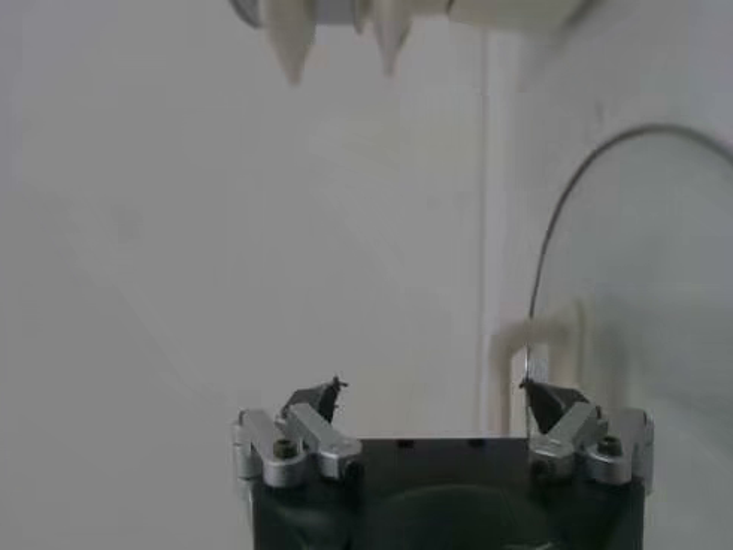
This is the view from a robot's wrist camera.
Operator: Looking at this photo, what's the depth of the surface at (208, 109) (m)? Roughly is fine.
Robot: 0.56m
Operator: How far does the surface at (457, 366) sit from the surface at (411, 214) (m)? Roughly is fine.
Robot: 0.20m
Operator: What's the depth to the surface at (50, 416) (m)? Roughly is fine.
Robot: 0.57m
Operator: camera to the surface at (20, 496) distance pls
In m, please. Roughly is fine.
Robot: 0.57m
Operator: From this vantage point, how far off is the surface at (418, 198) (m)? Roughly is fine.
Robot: 0.58m
